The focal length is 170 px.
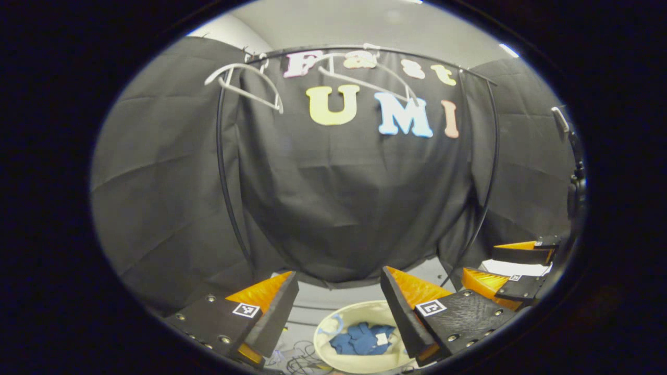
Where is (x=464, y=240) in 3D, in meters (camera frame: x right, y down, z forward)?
(1.020, 0.443, 0.933)

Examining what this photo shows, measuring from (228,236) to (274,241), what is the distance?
31.2 centimetres

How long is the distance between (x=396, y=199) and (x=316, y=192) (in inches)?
17.13

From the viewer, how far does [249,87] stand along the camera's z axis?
82.5 cm

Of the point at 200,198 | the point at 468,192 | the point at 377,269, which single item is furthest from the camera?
the point at 377,269

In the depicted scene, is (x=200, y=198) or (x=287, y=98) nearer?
(x=200, y=198)

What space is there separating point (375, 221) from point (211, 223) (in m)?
0.944

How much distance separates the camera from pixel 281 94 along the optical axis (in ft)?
2.835

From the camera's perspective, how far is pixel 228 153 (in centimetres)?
83.7

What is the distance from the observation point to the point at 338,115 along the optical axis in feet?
2.768

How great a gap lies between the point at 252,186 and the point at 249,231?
0.333 metres

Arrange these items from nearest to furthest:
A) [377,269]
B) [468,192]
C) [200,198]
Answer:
[200,198]
[468,192]
[377,269]

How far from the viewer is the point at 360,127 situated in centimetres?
82.4

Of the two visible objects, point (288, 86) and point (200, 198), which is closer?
point (200, 198)

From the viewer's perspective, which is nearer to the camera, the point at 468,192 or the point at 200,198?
the point at 200,198

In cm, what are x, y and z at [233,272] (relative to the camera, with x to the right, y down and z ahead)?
(-65.3, 61.4, 81.8)

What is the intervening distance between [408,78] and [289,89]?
2.493 ft

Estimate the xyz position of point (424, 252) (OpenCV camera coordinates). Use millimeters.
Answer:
(667, 517, 995)

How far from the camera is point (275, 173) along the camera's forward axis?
34.54 inches

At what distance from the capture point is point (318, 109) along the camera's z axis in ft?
2.814

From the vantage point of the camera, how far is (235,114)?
2.840 ft

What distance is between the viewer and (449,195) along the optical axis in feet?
2.751

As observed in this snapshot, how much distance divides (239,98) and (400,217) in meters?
1.361
